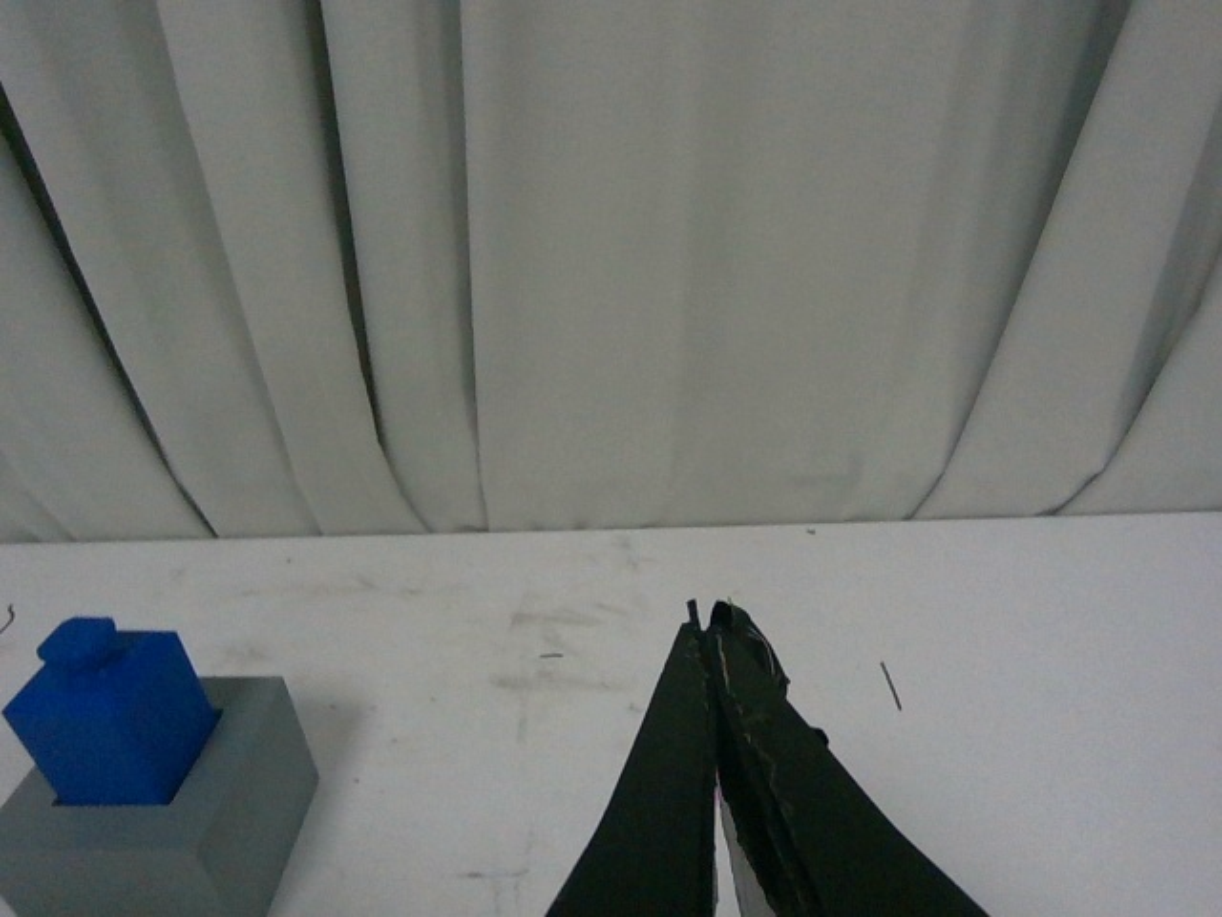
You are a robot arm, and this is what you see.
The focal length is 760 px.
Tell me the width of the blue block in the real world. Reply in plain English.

The real-world width of the blue block is close to 7.2 centimetres.

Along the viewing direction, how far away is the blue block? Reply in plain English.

The depth of the blue block is 27.7 centimetres.

